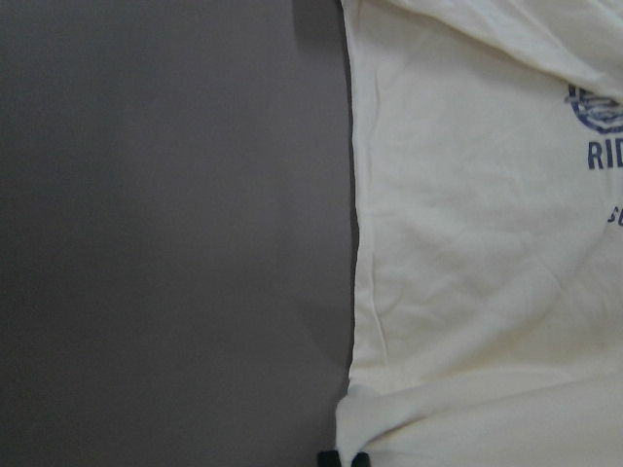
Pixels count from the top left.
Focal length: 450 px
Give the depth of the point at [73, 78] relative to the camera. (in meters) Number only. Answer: 0.271
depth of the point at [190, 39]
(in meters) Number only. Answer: 0.272
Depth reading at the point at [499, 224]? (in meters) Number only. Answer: 0.263
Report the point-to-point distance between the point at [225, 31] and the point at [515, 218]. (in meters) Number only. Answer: 0.204
